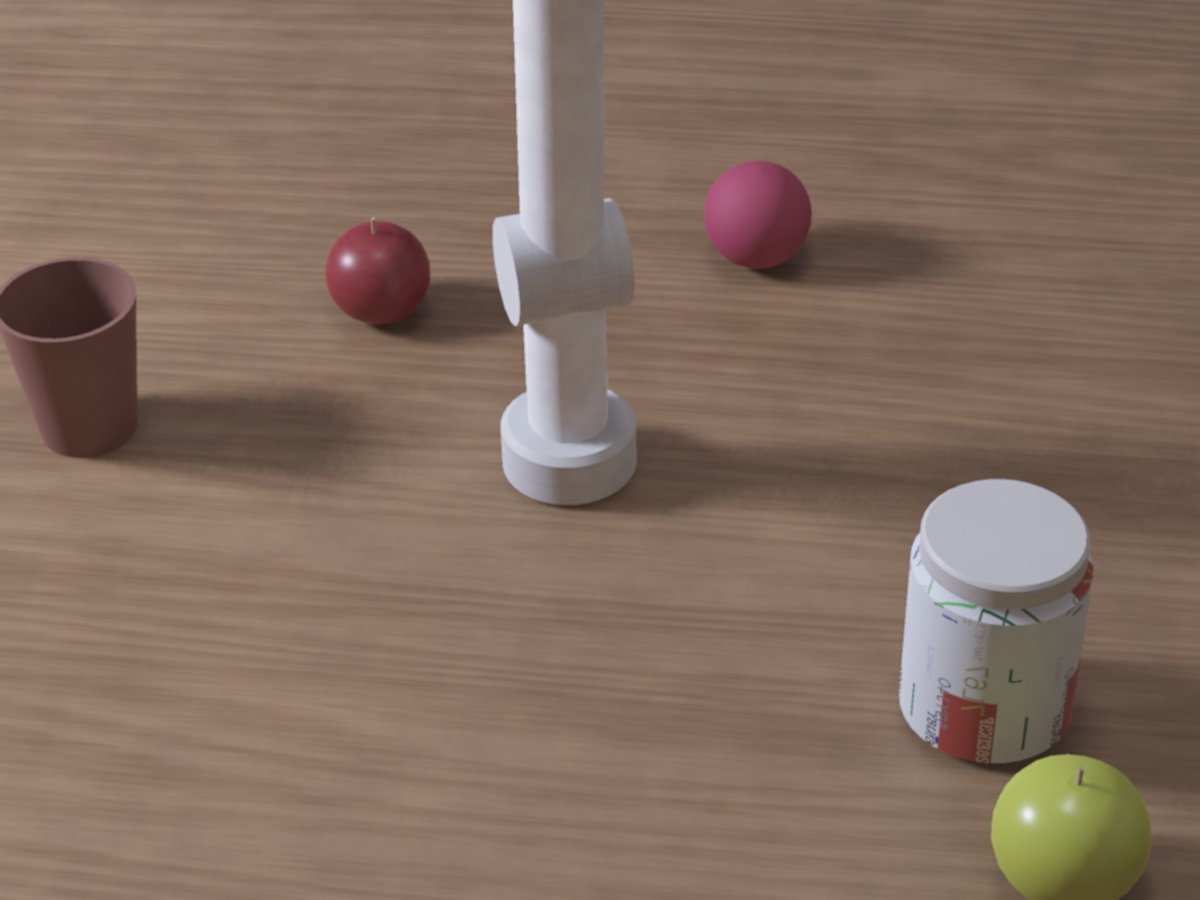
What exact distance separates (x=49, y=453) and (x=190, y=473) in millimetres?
86

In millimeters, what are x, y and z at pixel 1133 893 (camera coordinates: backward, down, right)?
(-1151, 207, 249)

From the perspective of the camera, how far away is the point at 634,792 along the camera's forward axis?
1.205 meters

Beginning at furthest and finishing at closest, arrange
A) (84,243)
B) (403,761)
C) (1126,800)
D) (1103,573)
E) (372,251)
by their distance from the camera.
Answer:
(84,243) > (372,251) > (1103,573) > (403,761) > (1126,800)

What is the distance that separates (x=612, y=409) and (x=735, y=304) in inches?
6.53

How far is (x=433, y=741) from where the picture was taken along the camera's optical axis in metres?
1.233

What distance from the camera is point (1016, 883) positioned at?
1126 mm

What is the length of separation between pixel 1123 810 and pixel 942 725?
0.392 ft

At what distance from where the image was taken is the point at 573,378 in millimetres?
1327

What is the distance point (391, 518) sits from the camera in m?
1.363

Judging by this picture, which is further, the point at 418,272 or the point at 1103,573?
the point at 418,272

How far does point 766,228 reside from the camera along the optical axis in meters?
1.492

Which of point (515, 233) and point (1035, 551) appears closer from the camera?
point (1035, 551)

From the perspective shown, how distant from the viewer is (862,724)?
4.058ft

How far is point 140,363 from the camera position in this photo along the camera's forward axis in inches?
58.05

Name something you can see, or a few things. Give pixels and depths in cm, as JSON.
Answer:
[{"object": "cup", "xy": [80, 370], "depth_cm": 135.8}]

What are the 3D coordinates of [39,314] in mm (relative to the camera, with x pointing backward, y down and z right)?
(-1406, -77, -320)

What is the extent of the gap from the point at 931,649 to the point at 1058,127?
0.587 metres
